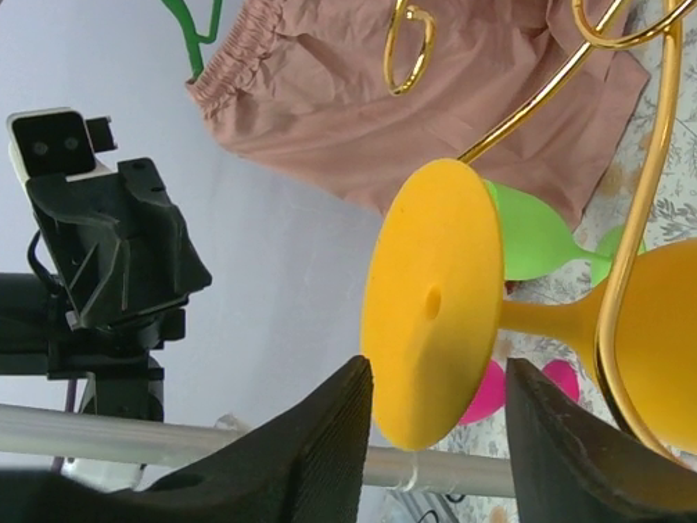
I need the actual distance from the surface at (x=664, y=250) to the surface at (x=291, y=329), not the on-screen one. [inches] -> 27.7 in
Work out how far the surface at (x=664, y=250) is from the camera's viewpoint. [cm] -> 18.4 cm
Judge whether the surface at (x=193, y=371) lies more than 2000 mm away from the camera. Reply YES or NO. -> NO
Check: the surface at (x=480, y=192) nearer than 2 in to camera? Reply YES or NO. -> NO
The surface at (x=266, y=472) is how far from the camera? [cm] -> 7.9 cm
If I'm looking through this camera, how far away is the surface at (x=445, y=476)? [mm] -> 339 mm
